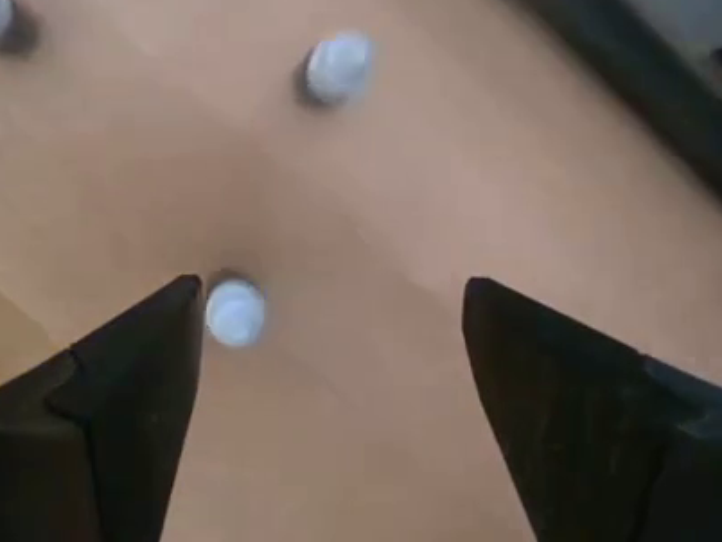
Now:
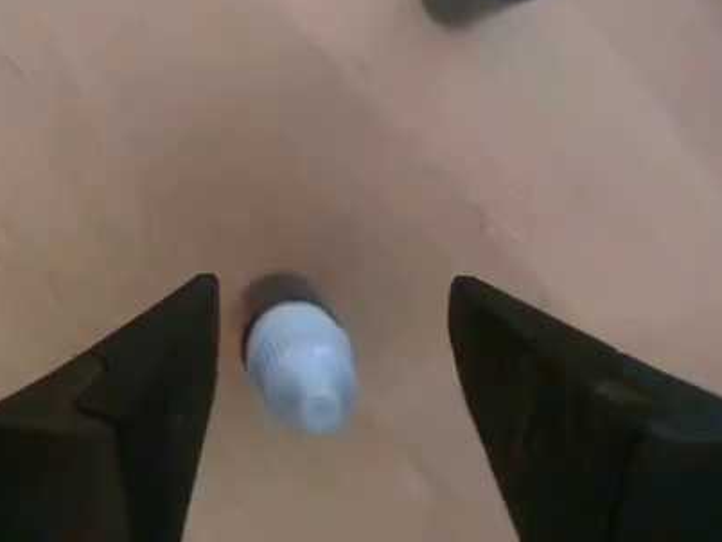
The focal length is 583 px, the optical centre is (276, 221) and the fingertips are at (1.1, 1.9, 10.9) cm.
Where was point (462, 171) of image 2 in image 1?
[337, 195]
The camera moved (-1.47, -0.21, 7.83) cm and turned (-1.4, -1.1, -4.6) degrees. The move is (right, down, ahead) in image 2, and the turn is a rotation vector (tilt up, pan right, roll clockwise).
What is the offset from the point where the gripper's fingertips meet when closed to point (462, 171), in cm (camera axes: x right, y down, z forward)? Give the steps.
Match in image 1: (337, 195)
Lens distortion: small
Corrected for the turn = (337, 195) rotated by (1.4, 1.1, 4.6) degrees = (351, 186)
Shift in x = 351 - 462 = -111 px
Pixels from centre = 351 - 276 = 75 px
Depth = (focal length * move right - pixels from centre * move ahead) / shift = (583 * (-1.47) - 75 * 7.83) / (-111) = (-857.01 - 587.25) / (-111) = -1444.26 / (-111) = 13.0 cm
Right of the camera = (x - centre x) * depth / focal length = (462 - 276) * 13.0 / 583 = 4.1 cm
Down from the camera = (y - centre y) * depth / focal length = (171 - 221) * 13.0 / 583 = -1.1 cm
Offset = (right, down, depth) - fingertips = (4.1, -1.1, 13.0) - (1.1, 1.9, 10.9) = (3.0, -3.0, 2.1) cm
Between the fingers? no
